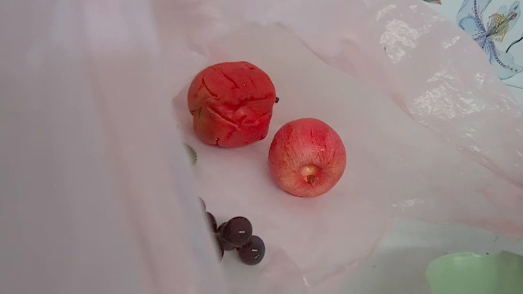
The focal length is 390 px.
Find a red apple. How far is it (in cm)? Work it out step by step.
Location: (305, 150)
Edges: (268, 157), (346, 157)
Apparent span = 346 − 268 = 78 px
Real span ≈ 6.1 cm
Depth = focal length × real span / apparent span = 390 × 6.1 / 78 = 30.5 cm
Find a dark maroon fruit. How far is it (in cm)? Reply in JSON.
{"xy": [252, 253], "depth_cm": 25.7}
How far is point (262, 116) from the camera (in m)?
0.316
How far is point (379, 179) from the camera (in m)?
0.379
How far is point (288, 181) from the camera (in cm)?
31.0
